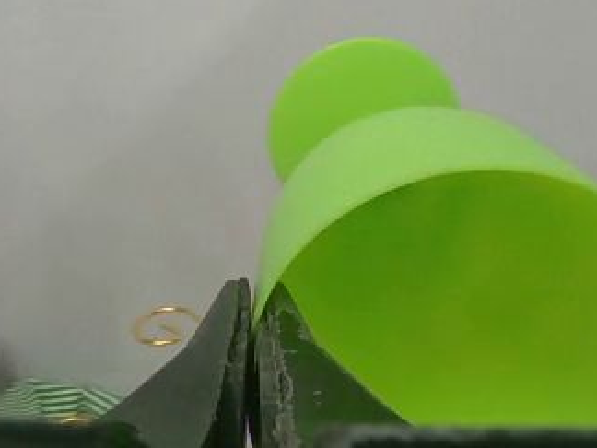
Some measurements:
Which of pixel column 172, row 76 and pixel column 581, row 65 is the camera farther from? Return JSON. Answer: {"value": "pixel column 172, row 76"}
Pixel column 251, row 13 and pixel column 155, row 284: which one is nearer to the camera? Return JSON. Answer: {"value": "pixel column 251, row 13"}
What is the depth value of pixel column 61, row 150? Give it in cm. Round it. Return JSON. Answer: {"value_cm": 74}
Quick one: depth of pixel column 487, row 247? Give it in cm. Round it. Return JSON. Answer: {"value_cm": 18}
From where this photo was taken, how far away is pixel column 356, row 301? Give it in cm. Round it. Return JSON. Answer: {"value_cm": 18}
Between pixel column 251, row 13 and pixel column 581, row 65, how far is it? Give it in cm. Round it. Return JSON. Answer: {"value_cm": 25}
